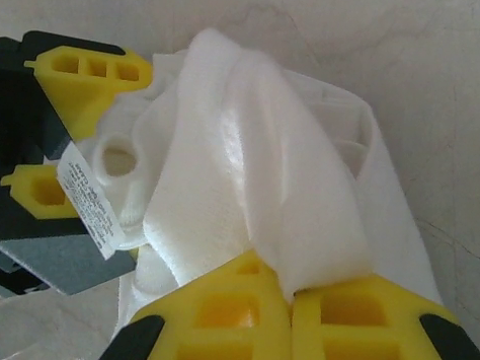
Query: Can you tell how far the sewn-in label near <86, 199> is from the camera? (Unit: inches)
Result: That's 4.8 in.
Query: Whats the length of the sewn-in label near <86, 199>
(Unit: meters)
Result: Looks like 0.034 m.
